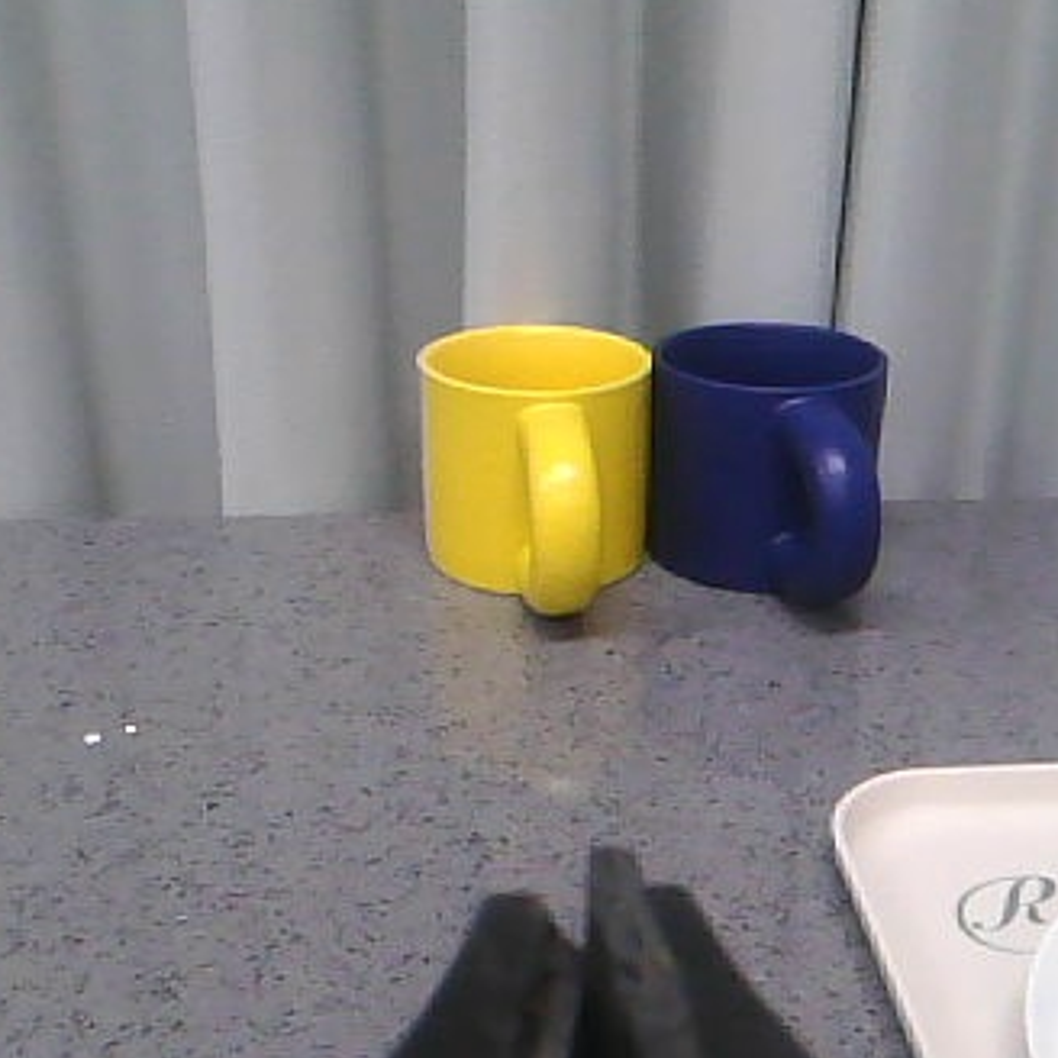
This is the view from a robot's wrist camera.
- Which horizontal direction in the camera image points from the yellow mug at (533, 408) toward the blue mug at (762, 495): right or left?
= right
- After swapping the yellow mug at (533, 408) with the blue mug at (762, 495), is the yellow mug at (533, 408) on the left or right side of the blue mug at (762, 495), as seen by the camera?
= right
